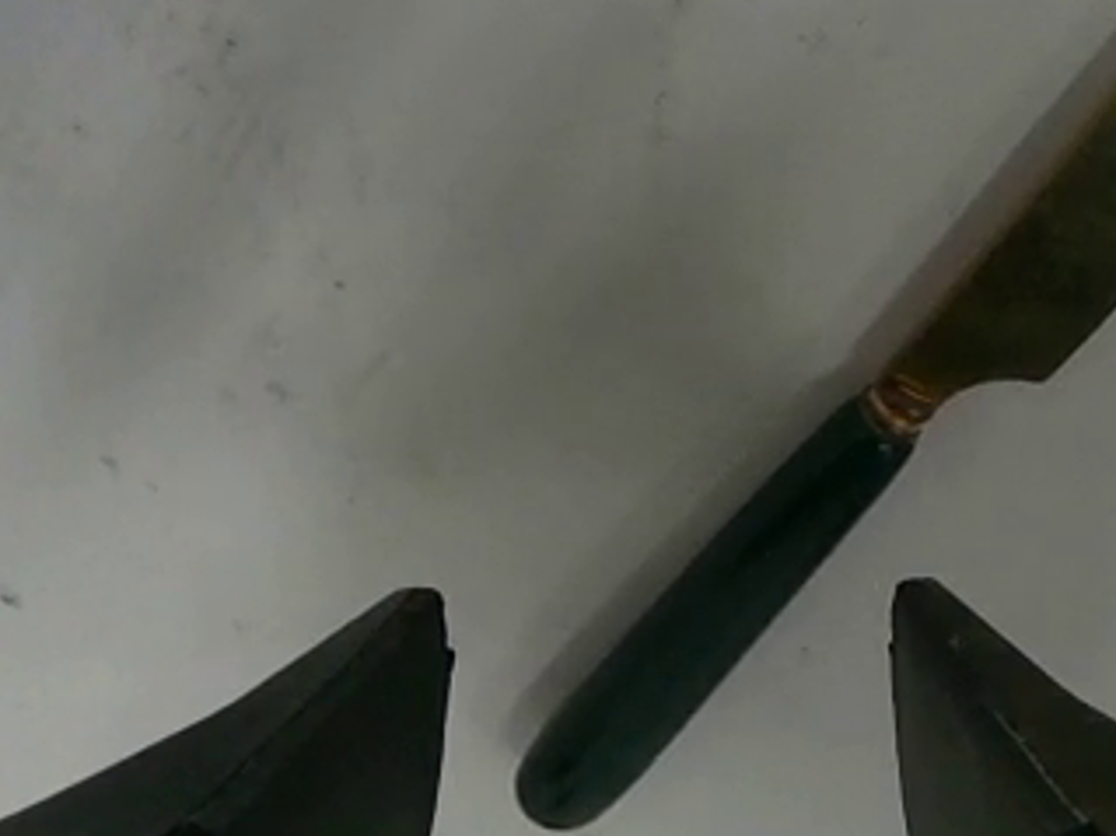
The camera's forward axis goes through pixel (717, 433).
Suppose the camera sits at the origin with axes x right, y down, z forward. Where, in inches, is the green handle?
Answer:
(-0.1, 0.9, 6.6)
